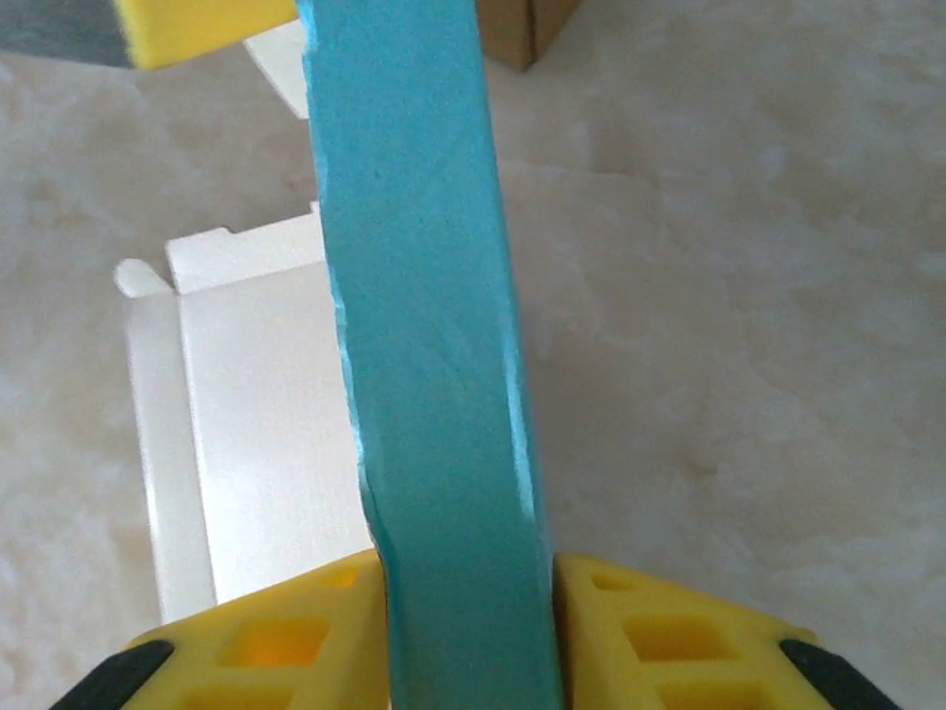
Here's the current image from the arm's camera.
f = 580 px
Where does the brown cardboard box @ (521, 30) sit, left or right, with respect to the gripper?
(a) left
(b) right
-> (b) right
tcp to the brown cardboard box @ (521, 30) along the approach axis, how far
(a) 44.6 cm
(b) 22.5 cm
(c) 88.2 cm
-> (b) 22.5 cm
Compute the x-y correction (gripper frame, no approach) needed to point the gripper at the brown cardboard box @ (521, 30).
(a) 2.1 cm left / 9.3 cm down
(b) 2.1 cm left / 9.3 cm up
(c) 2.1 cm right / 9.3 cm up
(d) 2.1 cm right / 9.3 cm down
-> (c) 2.1 cm right / 9.3 cm up
